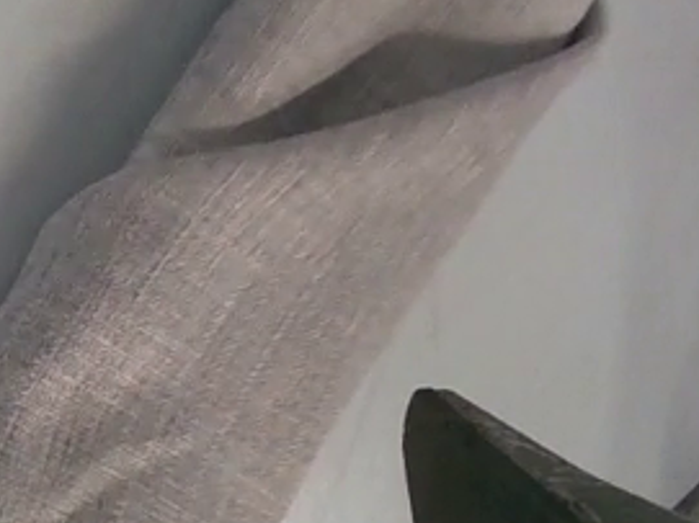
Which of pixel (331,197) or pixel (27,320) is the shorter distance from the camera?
pixel (27,320)

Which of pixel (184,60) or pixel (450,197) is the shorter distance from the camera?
pixel (184,60)

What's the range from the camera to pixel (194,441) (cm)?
20.5

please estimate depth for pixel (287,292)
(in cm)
20.6

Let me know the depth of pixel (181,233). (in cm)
18.4

